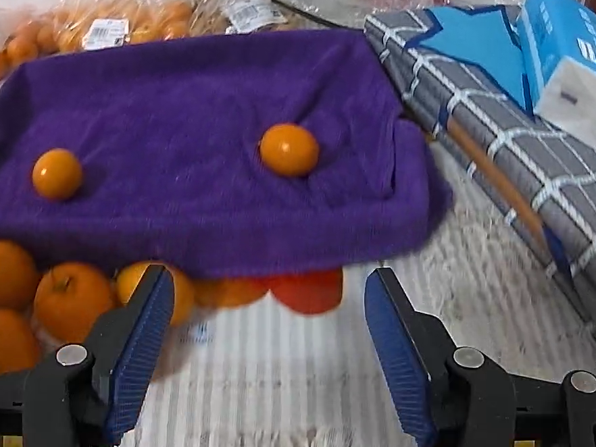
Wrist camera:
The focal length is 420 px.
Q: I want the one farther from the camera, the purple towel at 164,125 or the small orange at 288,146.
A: The purple towel
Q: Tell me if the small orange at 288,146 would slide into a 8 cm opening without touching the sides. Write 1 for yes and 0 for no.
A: 1
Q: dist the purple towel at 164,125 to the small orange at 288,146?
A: 0.113 m
